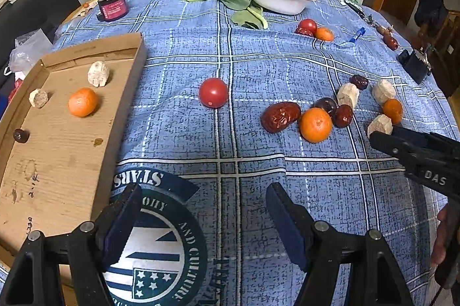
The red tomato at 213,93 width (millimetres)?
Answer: ~30mm
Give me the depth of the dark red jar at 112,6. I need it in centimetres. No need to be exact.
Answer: ~32cm
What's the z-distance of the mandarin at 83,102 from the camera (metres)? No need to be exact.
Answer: ~0.19m
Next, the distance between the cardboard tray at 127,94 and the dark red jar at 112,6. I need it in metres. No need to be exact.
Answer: ~0.27m
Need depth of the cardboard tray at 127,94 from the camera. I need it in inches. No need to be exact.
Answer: ~8in
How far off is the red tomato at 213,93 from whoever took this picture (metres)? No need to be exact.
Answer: ~0.19m
